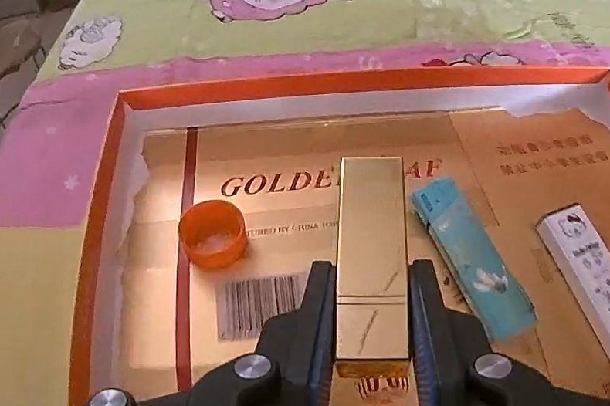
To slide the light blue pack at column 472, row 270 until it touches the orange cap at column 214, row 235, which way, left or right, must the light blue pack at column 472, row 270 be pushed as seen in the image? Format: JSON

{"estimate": "left"}

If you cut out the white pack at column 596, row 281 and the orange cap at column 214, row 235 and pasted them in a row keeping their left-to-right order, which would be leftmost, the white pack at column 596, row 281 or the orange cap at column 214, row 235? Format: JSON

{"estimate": "the orange cap"}

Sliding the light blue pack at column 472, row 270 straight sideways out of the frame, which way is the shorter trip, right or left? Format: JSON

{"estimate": "right"}

